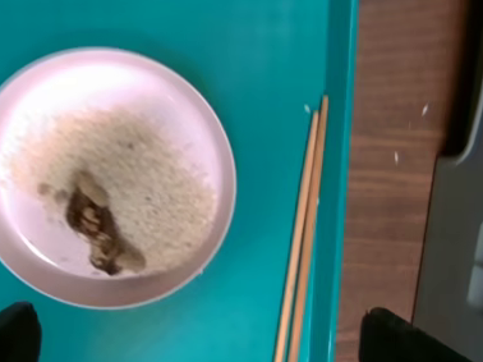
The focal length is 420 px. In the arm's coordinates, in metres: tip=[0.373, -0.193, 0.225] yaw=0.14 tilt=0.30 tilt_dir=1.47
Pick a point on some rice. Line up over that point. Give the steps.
Rice: at (102, 142)
Spot straight below the gripper: (178, 175)
Error right in the picture ≈ -0.053 m
Error up in the picture ≈ 0.024 m
Picture right, in the arm's axes = (cos(yaw), sin(yaw)) = (cos(0.14), sin(0.14)) = (0.990, 0.140)
Picture up, in the arm's axes = (-sin(yaw), cos(yaw)) = (-0.140, 0.990)
Move = error right * picture right + error up * picture up = -0.053 * (0.990, 0.140) + 0.024 * (-0.140, 0.990) = (-0.056, 0.016) m
New position = tip + move = (0.373, -0.193) + (-0.056, 0.016) = (0.317, -0.177) m
Length of the move = sqrt((-0.056)^2 + 0.016^2) = 0.058 m
Lined up to begin with (within 0.02 m)? 0.058 >= 0.02, so no
